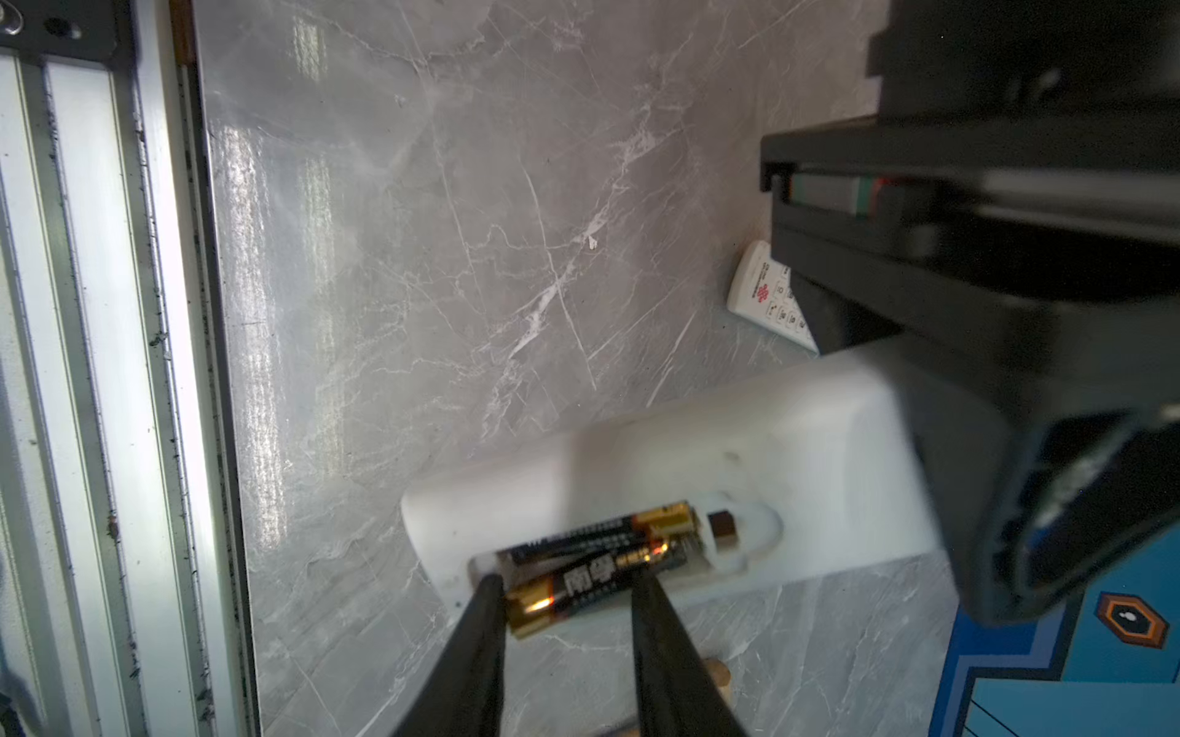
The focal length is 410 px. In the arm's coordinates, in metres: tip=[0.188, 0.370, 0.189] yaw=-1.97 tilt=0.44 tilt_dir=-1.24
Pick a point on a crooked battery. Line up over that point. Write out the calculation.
Crooked battery: at (579, 591)
Going straight down, the gripper lands at: (572, 593)
Error right in the picture ~ 0.002 m
Error up in the picture ~ 0.001 m
Picture right, in the arm's axes = (cos(yaw), sin(yaw)) = (cos(-1.97), sin(-1.97)) = (-0.389, -0.921)
Picture up, in the arm's axes = (-sin(yaw), cos(yaw)) = (0.921, -0.389)
Move = error right * picture right + error up * picture up = 0.002 * (-0.389, -0.921) + 0.001 * (0.921, -0.389) = (0.000, -0.002) m
Goal = tip + move = (0.188, 0.370) + (0.000, -0.002) = (0.188, 0.368) m
Distance to move = sqrt(0.000**2 + (-0.002)**2) = 0.002 m
Lined up to begin with (within 0.02 m)? 0.002 < 0.02, so yes
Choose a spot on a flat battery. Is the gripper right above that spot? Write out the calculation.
Flat battery: at (603, 529)
Going straight down, the gripper lands at: (572, 593)
Error right in the picture ~ 0.006 m
Error up in the picture ~ 0.016 m
Picture right, in the arm's axes = (cos(yaw), sin(yaw)) = (cos(-1.97), sin(-1.97)) = (-0.389, -0.921)
Picture up, in the arm's axes = (-sin(yaw), cos(yaw)) = (0.921, -0.389)
Move = error right * picture right + error up * picture up = 0.006 * (-0.389, -0.921) + 0.016 * (0.921, -0.389) = (0.012, -0.012) m
Goal = tip + move = (0.188, 0.370) + (0.012, -0.012) = (0.200, 0.358) m
Distance to move = sqrt(0.012**2 + (-0.012)**2) = 0.017 m
Lined up (within 0.02 m)? 0.017 < 0.02, so yes
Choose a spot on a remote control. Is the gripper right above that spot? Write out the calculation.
Remote control: at (637, 471)
Going straight down, the gripper lands at: (572, 593)
Error right in the picture ~ 0.011 m
Error up in the picture ~ 0.030 m
Picture right, in the arm's axes = (cos(yaw), sin(yaw)) = (cos(-1.97), sin(-1.97)) = (-0.389, -0.921)
Picture up, in the arm's axes = (-sin(yaw), cos(yaw)) = (0.921, -0.389)
Move = error right * picture right + error up * picture up = 0.011 * (-0.389, -0.921) + 0.030 * (0.921, -0.389) = (0.023, -0.022) m
Goal = tip + move = (0.188, 0.370) + (0.023, -0.022) = (0.211, 0.348) m
Distance to move = sqrt(0.023**2 + (-0.022)**2) = 0.032 m
Lined up (within 0.02 m)? 0.032 >= 0.02, so no
